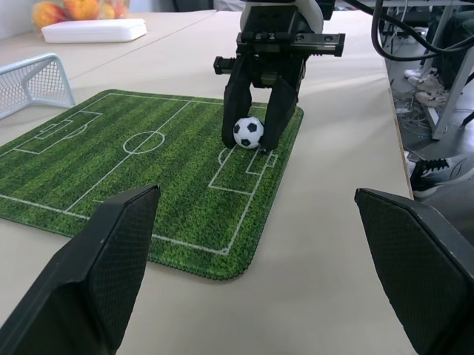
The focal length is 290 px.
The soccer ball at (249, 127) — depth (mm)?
Roughly 204 mm.
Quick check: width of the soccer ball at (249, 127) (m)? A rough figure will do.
Roughly 0.02 m.
